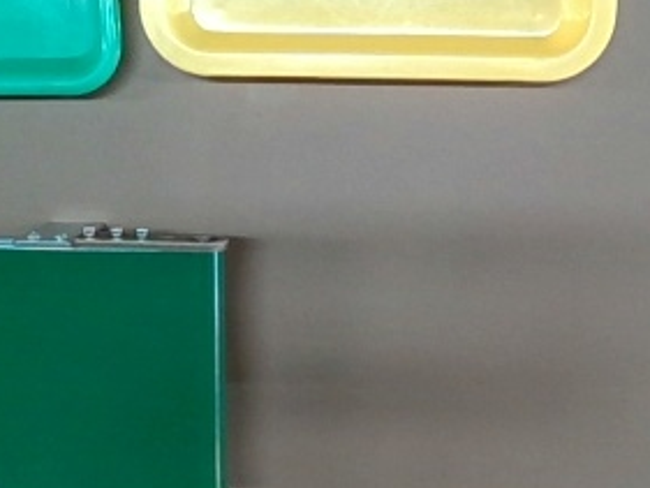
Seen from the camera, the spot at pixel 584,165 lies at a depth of 536 millimetres.
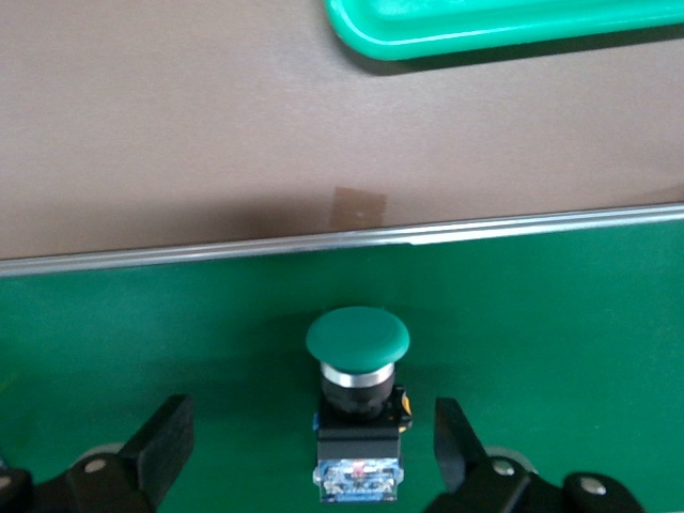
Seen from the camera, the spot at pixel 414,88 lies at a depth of 215 millimetres.
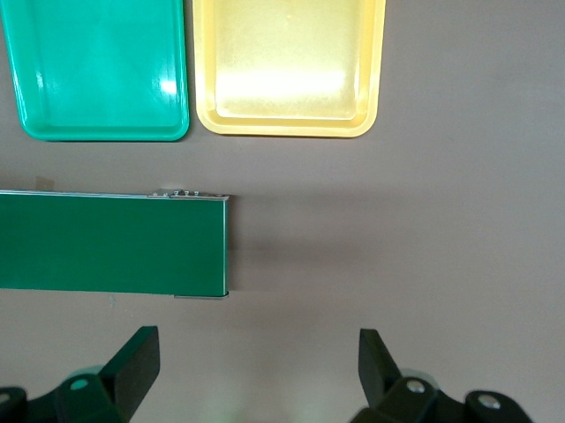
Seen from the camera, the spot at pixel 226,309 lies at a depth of 600 millimetres.
